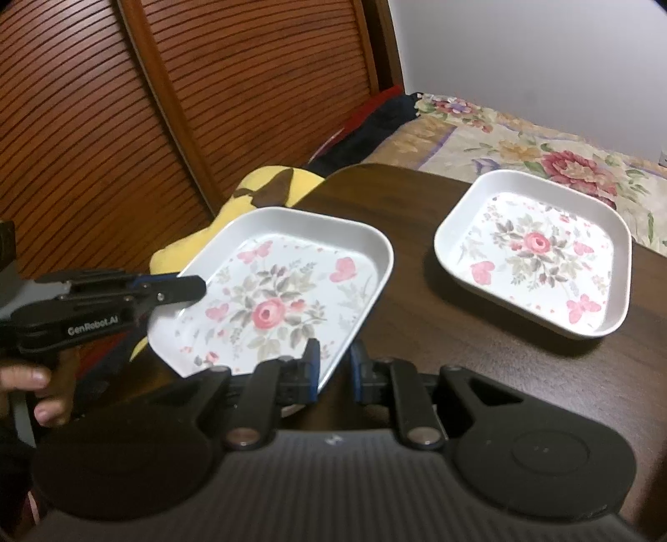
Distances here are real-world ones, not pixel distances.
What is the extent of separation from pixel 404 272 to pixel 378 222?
63mm

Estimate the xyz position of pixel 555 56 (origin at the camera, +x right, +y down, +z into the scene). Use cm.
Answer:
(117.6, -116.9, 99.5)

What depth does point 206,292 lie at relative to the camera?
0.197 m

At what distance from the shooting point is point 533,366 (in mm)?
150

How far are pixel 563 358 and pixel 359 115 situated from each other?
949 mm

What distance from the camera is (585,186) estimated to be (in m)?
0.607

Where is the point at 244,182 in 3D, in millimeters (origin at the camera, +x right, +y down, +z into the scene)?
(-155, -160, 495)

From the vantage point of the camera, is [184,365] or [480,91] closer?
[184,365]

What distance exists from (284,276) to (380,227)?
109mm

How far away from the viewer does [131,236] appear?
589 mm

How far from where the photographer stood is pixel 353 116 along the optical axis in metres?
0.925

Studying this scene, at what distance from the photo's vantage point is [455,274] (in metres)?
0.184

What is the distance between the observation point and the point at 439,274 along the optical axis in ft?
0.701

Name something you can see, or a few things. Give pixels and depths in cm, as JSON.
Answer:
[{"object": "table", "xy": [507, 358], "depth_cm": 15.9}]

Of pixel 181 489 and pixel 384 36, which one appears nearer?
pixel 181 489

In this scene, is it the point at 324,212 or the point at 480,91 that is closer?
the point at 324,212

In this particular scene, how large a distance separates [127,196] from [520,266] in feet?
2.310

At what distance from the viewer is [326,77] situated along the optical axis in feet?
2.580
